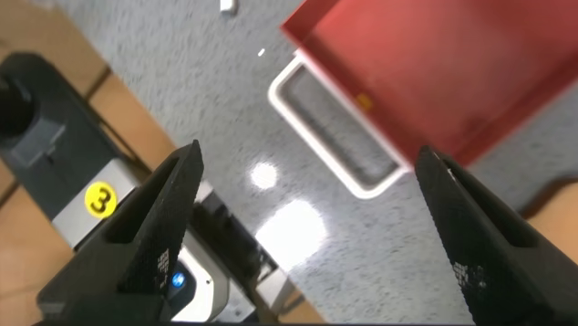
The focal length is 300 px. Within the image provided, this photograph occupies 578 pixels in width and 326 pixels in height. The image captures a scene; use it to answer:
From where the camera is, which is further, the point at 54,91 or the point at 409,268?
the point at 54,91

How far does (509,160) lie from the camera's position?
0.28 meters

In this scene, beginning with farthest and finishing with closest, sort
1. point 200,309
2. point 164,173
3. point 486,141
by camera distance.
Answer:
point 200,309 → point 486,141 → point 164,173

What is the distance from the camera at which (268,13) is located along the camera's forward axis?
321mm

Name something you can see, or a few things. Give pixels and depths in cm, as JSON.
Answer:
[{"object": "handle", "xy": [335, 129], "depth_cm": 31.5}]

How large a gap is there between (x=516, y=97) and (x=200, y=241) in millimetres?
399

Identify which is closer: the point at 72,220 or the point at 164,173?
the point at 164,173

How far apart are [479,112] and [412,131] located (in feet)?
0.20

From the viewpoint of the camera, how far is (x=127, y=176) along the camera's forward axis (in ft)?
1.31

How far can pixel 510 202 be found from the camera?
0.935 ft

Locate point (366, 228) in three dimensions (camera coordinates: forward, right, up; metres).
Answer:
(0.316, 0.083, -0.070)

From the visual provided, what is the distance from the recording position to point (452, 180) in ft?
0.32

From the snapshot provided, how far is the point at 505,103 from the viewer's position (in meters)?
0.28

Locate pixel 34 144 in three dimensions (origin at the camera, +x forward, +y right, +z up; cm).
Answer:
(41.4, -36.4, 2.6)

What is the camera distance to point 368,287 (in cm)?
31.9

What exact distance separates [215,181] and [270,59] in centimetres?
15.1

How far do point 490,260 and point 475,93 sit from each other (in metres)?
0.26

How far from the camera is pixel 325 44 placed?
1.014ft
